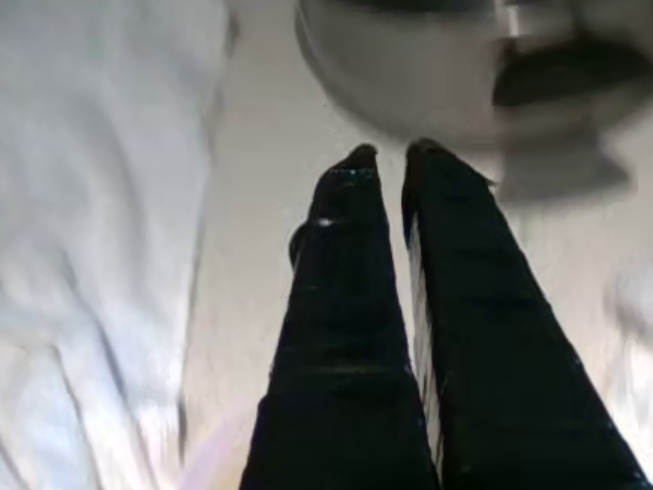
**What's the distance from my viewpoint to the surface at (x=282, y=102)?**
Approximately 59.9 cm.

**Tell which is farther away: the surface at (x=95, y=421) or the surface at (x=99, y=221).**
The surface at (x=99, y=221).

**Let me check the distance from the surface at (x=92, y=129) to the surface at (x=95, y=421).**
Approximately 19.9 cm.

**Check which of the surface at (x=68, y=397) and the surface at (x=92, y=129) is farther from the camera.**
The surface at (x=92, y=129).

